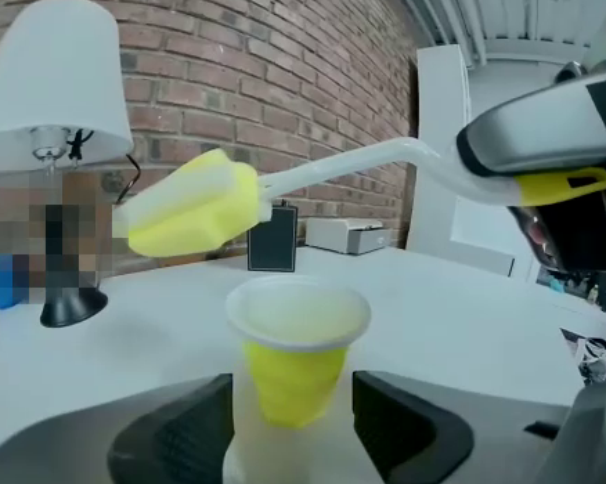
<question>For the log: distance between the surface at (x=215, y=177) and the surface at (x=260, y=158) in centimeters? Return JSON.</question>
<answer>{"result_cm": 46.1}</answer>
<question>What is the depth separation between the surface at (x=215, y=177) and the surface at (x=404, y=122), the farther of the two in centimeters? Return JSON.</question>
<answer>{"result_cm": 99.8}</answer>
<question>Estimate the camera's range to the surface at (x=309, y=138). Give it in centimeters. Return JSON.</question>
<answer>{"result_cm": 60.7}</answer>
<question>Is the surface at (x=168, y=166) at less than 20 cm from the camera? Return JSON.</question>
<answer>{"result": false}</answer>
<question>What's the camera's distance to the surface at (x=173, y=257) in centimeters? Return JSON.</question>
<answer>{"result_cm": 39.0}</answer>
